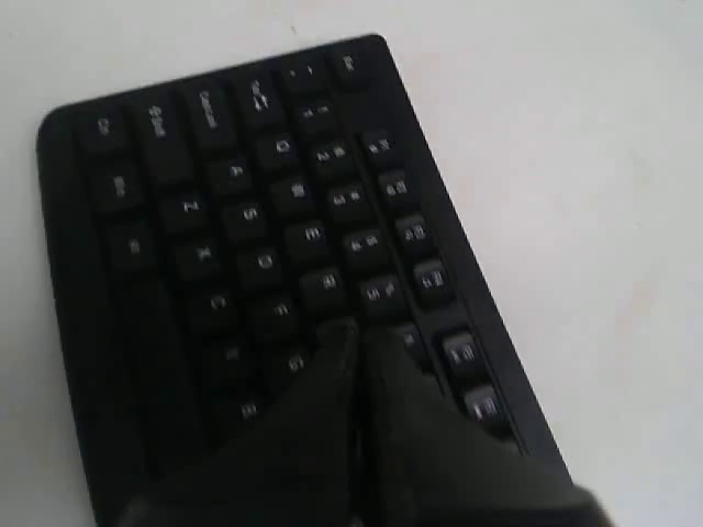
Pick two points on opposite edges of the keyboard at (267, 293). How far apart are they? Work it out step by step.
True size ~ 14.5 cm
Endpoints: (61, 335), (472, 253)
Size in the image = sqrt((472 - 61)**2 + (335 - 253)**2) = 419 px
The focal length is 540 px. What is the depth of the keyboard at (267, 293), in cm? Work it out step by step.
Distance from the camera = focal length * true size / size in the image = 540 * 14.5 / 419 = 18.7 cm
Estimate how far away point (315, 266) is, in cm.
19.1
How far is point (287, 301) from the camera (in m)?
0.186
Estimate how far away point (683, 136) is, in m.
0.252
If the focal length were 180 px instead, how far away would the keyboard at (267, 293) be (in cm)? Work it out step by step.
Distance from the camera = focal length * true size / size in the image = 180 * 14.5 / 419 = 6.2 cm
